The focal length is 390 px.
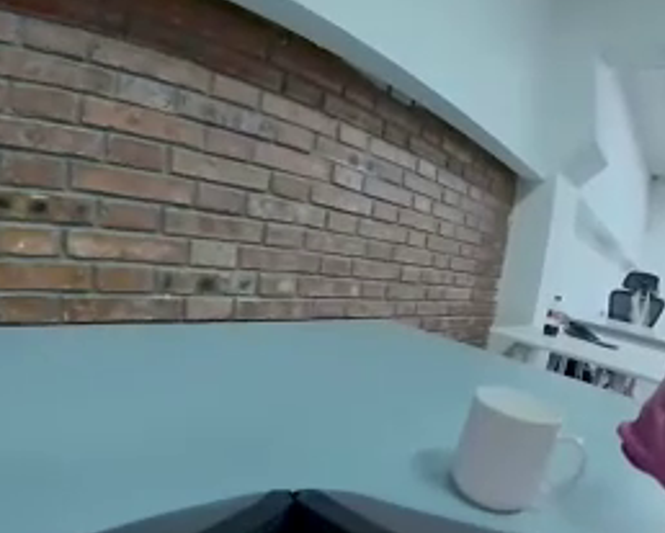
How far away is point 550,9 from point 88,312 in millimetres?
2224

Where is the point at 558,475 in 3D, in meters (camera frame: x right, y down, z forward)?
(0.255, 0.223, 0.372)

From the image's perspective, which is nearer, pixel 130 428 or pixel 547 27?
pixel 130 428

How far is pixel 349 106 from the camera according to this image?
97.2 cm

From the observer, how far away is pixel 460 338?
159.5cm

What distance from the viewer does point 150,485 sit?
0.840 feet

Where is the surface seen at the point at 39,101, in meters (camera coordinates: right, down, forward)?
(-0.459, -0.277, 0.496)

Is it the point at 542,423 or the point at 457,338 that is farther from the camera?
the point at 457,338

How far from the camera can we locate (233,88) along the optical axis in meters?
0.739

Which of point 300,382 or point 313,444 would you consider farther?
point 300,382

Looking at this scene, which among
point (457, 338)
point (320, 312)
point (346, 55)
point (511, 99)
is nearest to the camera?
point (346, 55)

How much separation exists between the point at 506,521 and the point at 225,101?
797mm

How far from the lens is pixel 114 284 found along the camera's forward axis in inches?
24.63

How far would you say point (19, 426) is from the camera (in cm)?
27.3

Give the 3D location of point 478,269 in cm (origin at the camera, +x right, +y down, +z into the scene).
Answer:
(60.6, 0.7, 159.8)

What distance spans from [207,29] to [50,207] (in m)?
0.456

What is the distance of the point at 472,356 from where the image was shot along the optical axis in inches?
34.47

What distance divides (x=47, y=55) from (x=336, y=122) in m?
0.651

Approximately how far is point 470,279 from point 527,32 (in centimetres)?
104.1

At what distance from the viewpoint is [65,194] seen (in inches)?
21.56

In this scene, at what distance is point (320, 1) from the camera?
0.708 metres

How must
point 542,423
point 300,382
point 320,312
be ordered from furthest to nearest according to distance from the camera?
point 320,312, point 300,382, point 542,423

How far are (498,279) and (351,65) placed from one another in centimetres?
121.8
